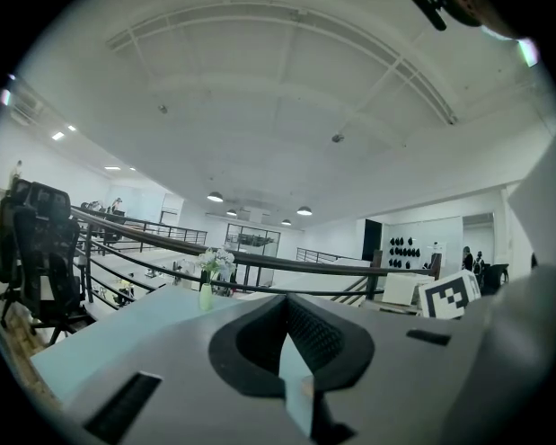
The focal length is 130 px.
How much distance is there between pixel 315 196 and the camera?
4977mm

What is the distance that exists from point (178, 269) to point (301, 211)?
23.998 ft

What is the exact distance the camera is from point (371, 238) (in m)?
3.761

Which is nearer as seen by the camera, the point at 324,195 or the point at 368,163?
the point at 368,163

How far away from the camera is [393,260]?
3735 mm

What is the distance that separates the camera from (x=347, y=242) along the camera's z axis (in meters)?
4.158

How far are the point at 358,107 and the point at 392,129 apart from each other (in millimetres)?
829

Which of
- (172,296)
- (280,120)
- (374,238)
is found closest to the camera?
(172,296)

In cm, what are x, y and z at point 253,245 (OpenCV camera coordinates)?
(-130.9, 126.0, 718.2)

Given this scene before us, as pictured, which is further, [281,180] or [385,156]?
[281,180]

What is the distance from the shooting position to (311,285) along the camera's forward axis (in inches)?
96.14

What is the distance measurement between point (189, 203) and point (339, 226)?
20.520ft

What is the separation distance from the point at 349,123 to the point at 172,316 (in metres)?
3.297

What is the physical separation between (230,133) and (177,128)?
4.492 ft

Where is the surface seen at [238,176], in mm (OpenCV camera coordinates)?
(-1353, -1569, 4425)

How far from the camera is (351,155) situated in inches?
110.09

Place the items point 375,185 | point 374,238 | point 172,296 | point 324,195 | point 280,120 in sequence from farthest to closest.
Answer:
point 324,195, point 374,238, point 375,185, point 280,120, point 172,296

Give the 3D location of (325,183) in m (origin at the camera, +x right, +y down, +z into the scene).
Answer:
(1.515, -1.241, 4.103)

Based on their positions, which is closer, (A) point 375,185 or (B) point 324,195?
(A) point 375,185

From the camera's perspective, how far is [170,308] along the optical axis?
449 mm

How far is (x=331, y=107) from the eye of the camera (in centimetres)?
183.4

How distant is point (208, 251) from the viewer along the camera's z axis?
1.917 feet

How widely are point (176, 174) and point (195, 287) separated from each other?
4988mm
